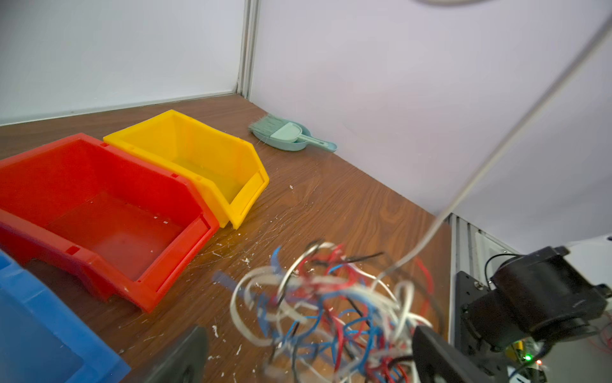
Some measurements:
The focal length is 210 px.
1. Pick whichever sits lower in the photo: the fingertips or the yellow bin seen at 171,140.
the fingertips
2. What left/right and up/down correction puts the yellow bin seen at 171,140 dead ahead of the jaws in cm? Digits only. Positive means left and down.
[22.6, -2.1]
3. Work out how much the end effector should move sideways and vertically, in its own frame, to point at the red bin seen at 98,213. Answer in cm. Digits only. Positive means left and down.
[26.8, 4.2]
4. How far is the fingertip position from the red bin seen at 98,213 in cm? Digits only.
32.7
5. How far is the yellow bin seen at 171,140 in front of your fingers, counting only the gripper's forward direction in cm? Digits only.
30.5
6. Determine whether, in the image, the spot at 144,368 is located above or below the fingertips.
below
